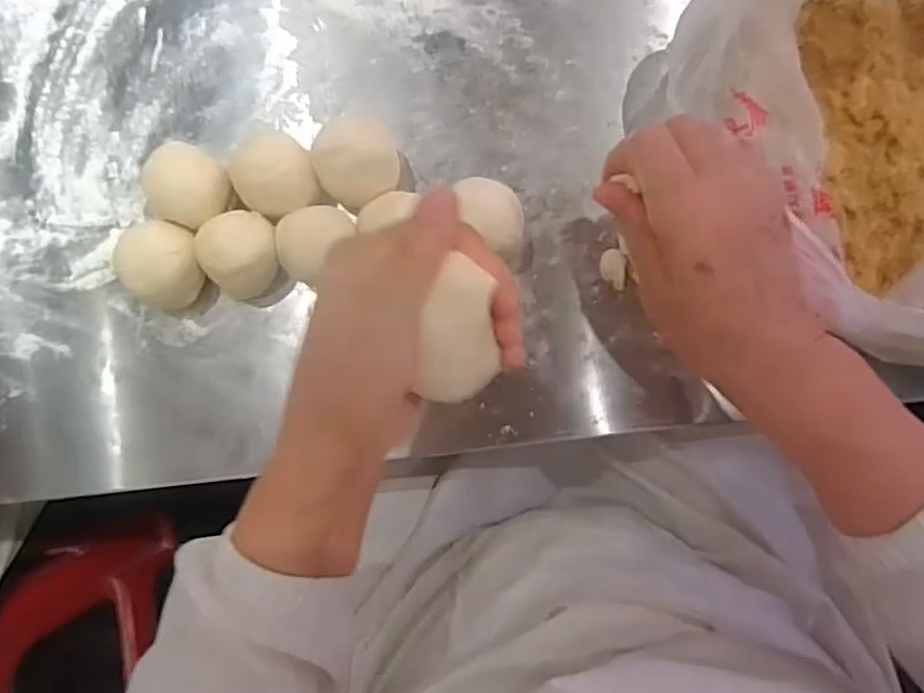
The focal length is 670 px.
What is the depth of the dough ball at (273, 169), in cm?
42.5
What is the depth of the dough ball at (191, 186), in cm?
42.9
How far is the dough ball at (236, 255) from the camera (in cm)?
42.7
